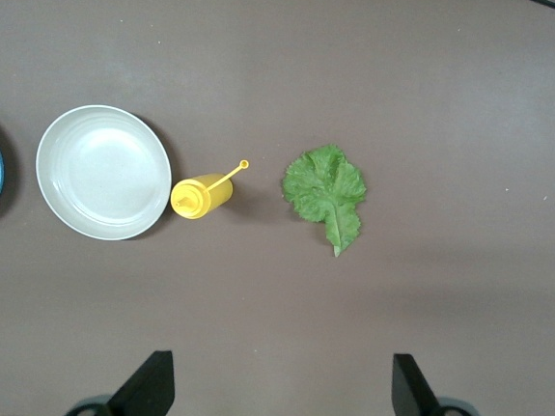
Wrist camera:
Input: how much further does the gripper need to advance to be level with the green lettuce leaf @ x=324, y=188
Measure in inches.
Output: 16 in.
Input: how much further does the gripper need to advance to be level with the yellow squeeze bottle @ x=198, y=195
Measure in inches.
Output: 11 in.
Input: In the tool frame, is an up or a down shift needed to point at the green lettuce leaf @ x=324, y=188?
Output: Up.
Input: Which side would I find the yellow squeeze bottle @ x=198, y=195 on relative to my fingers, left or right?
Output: Left.
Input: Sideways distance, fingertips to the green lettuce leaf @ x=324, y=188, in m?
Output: 0.03 m right.
